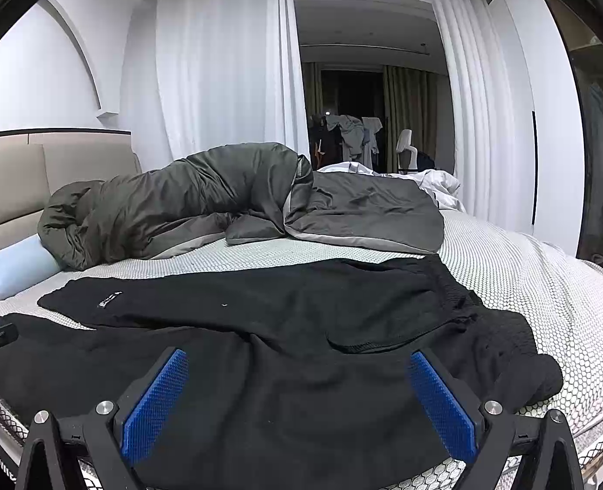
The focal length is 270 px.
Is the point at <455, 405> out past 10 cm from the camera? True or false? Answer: False.
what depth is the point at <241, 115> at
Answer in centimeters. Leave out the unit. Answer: 157.3
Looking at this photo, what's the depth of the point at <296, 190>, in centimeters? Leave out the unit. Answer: 84.7
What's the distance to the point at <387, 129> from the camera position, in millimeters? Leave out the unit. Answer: 2933
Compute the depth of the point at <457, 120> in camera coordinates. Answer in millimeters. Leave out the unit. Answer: 1452
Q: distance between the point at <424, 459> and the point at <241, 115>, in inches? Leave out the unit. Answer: 71.7
